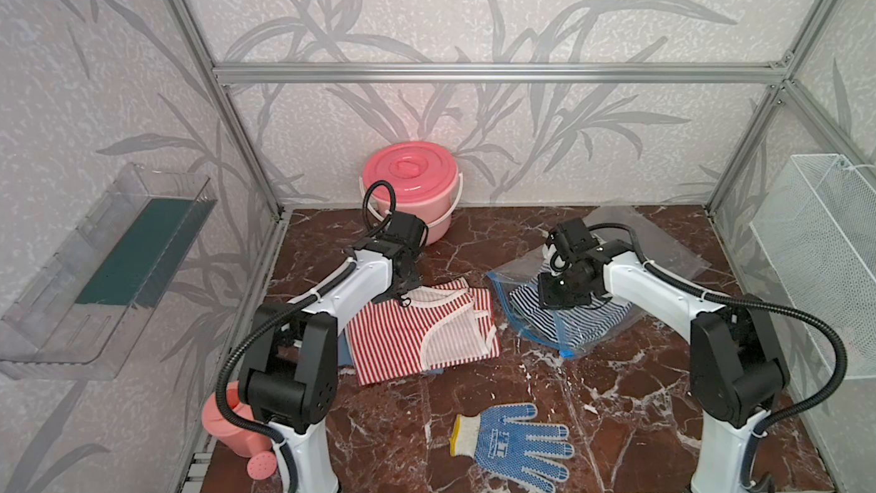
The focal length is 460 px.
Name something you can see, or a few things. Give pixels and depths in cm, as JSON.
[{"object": "blue dotted work glove", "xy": [502, 440], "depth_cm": 84.6}]
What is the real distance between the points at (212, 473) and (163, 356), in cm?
22.9
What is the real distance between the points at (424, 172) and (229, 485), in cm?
70.3
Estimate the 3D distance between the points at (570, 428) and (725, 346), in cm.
43.3
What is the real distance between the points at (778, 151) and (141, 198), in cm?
127.9
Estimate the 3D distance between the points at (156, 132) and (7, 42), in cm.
27.0
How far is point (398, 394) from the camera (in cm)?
90.6
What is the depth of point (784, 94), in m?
0.968
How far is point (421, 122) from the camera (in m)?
1.078
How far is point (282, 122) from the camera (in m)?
1.072
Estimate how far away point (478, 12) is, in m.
0.889
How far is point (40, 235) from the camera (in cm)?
60.6
